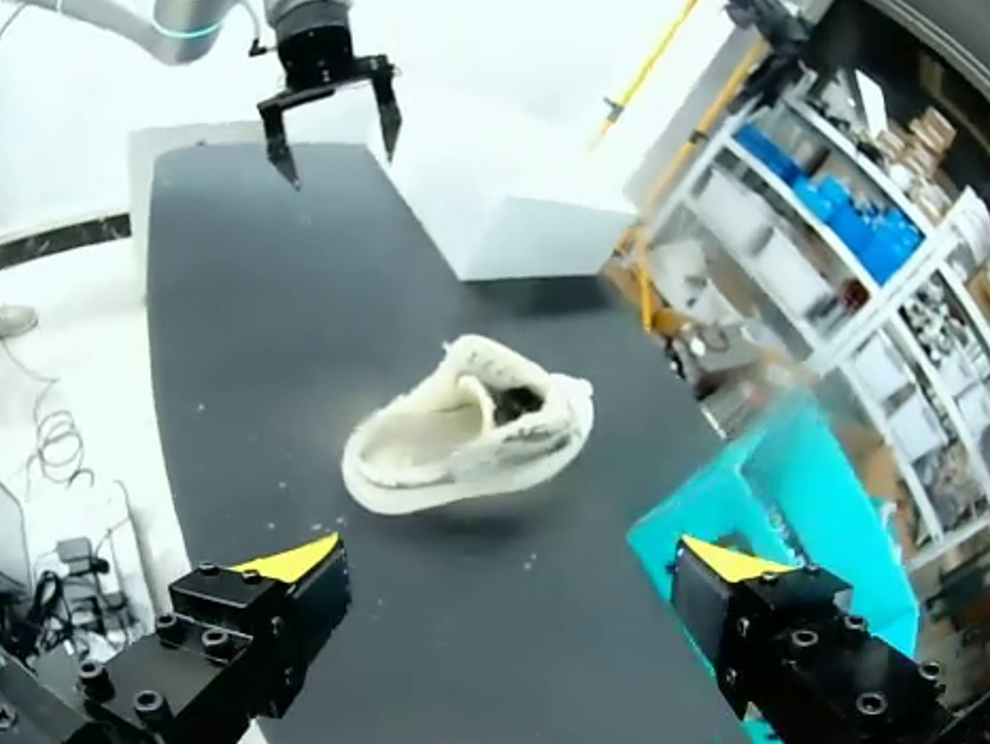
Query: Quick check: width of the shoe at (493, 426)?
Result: 13 centimeters.
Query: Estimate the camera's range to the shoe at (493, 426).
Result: 35 centimeters.
